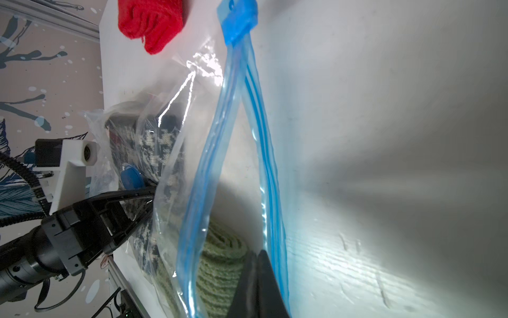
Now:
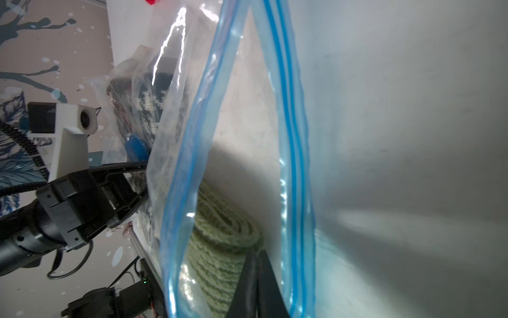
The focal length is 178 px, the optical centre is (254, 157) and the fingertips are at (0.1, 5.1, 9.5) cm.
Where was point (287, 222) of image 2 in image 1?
[267, 236]
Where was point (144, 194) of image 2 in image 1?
[139, 219]
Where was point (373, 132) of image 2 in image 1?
[319, 171]
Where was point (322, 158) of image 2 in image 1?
[289, 187]
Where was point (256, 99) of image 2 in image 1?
[243, 141]
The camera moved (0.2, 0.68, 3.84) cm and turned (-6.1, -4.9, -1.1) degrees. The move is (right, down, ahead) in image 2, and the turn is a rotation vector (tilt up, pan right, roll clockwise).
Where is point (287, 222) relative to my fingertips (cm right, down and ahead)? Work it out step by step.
Match in image 1: (267, 236)
Lens distortion: small
Corrected for the turn = (267, 236) rotated by (6.1, 4.9, 1.1) degrees = (280, 215)
Shift in x = 280 - 287 = -7 px, too small to triangulate
Estimated depth ≈ 11.7 cm
Right of the camera ≈ 2.2 cm
Down from the camera ≈ 4.0 cm
Offset = (right, down, depth) - fingertips = (2.2, 4.0, 11.7) - (0.1, 5.1, 9.5) = (2.1, -1.1, 2.2) cm
Would closing now pinch that exact spot? no
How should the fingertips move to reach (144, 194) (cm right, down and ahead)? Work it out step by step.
Match in image 1: (139, 219)
Lens distortion: small
Corrected for the turn = (139, 219) rotated by (6.1, 4.9, 1.1) degrees = (162, 194)
Shift in x = 162 - 144 = 18 px
Pixels from centre = 162 - 254 = -92 px
Depth = (focal length × move right - pixels from centre × move ahead) / shift = (178 × 0.2 - (-92) × 3.84) / 18 = (35.6 - (-353.28)) / 18 = 388.88 / 18 = 21.6 cm
Right of the camera ≈ -13.4 cm
Down from the camera ≈ 4.2 cm
Offset = (right, down, depth) - fingertips = (-13.4, 4.2, 21.6) - (0.1, 5.1, 9.5) = (-13.5, -0.9, 12.1) cm
Would closing now pinch that exact spot? no
